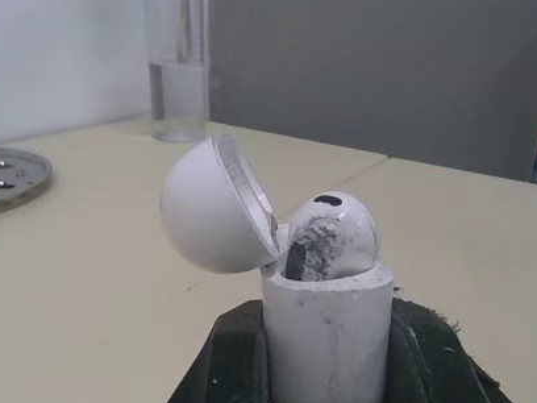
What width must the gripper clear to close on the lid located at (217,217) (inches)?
around 0.6 inches
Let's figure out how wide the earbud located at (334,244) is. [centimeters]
around 1.3 centimeters
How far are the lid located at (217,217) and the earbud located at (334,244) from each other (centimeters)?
around 1.8 centimeters
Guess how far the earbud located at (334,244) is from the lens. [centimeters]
around 7.6 centimeters
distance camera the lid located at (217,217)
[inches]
around 3.0 inches
